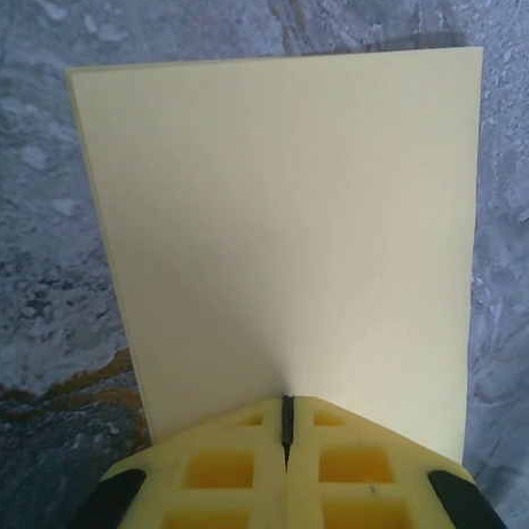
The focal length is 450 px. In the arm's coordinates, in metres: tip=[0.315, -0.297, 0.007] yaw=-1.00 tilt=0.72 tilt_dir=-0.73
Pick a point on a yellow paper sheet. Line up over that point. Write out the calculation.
Yellow paper sheet: pixel (284, 199)
Where the gripper would land: (278, 419)
Error right in the picture ≈ 0.001 m
Error up in the picture ≈ 0.047 m
Picture right, in the arm's axes = (cos(yaw), sin(yaw)) = (cos(-1.00), sin(-1.00)) = (0.540, -0.841)
Picture up, in the arm's axes = (-sin(yaw), cos(yaw)) = (0.841, 0.540)
Move = error right * picture right + error up * picture up = 0.001 * (0.540, -0.841) + 0.047 * (0.841, 0.540) = (0.040, 0.025) m
Goal = tip + move = (0.315, -0.297) + (0.040, 0.025) = (0.355, -0.272) m
Length of the move = sqrt(0.040^2 + 0.025^2) = 0.047 m
Lined up before the move (within 0.02 m)? 0.047 >= 0.02, so no
